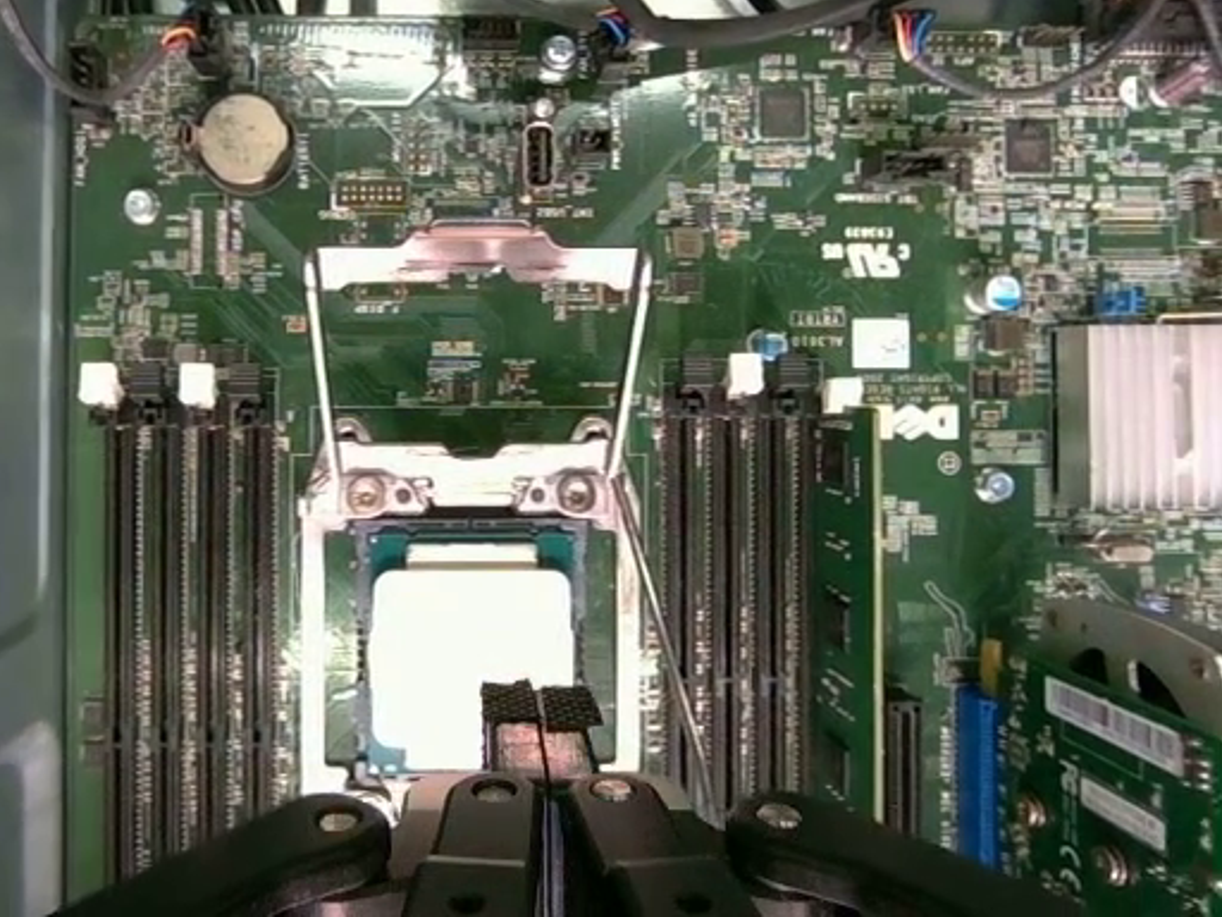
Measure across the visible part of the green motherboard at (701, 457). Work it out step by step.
Actual size ≈ 23.2 cm
Edge pixels: (70, 457), (1122, 457)
Size in pixels = 1122 − 70 = 1052 px
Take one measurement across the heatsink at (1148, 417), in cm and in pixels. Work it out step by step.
Actual size ≈ 4.1 cm
Edge pixels: (1148, 325), (1148, 509)
Size in pixels = 509 − 325 = 184 px
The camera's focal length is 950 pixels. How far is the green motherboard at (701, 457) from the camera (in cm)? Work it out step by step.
Depth = focal length × actual size ÷ size in pixels = 950 × 23.2 ÷ 1052 = 21.0 cm
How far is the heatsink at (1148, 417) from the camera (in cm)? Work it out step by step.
Depth = focal length × actual size ÷ size in pixels = 950 × 4.1 ÷ 184 = 21.2 cm
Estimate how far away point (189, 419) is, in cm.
20.6
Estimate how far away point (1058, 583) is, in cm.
21.6
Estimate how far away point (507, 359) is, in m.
0.214
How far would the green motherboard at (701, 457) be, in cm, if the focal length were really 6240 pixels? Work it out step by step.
Depth = focal length × actual size ÷ size in pixels = 6240 × 23.2 ÷ 1052 = 137.6 cm
